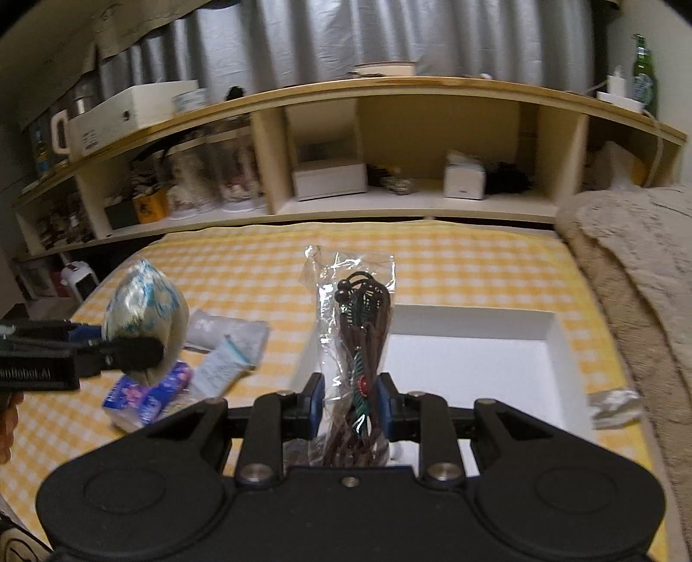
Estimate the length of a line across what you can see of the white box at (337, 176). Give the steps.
Physical size: about 17.6 cm
Endpoints: (293, 183), (366, 173)
Size in the image = sqrt((366 - 293)^2 + (183 - 173)^2) = 74 px
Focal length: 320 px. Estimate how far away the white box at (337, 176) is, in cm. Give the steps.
Depth = focal length * physical size / size in the image = 320 * 17.6 / 74 = 76.1 cm
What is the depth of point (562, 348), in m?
0.33
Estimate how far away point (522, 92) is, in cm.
45.4
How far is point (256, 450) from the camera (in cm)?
6.3
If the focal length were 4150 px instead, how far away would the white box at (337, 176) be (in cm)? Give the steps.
Depth = focal length * physical size / size in the image = 4150 * 17.6 / 74 = 987.0 cm
